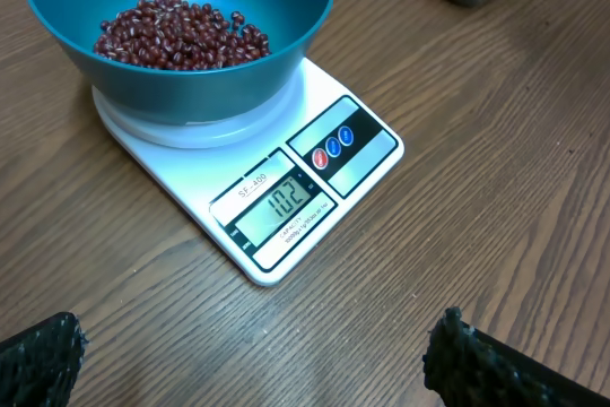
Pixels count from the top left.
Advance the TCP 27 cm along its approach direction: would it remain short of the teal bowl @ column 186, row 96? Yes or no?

No

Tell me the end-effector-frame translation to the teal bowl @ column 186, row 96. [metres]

Left 0.037 m, up 0.040 m, forward 0.117 m

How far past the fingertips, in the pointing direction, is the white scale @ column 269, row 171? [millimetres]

155 mm

